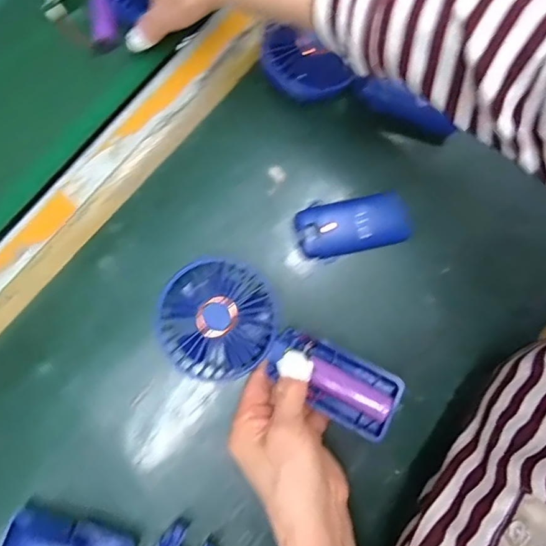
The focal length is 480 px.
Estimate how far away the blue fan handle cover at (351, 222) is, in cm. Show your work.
Opposite edges: (297, 237), (408, 214)
True span ~ 9.5 cm
Apparent span = sqrt((408 - 297)**2 + (237 - 214)**2) = 113 px
Depth = focal length * true span / apparent span = 480 * 9.5 / 113 = 40.4 cm
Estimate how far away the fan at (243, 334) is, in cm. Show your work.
Opposite edges: (159, 302), (404, 387)
True span ~ 18.8 cm
Apparent span = sqrt((404 - 159)**2 + (387 - 302)**2) = 259 px
Depth = focal length * true span / apparent span = 480 * 18.8 / 259 = 34.8 cm
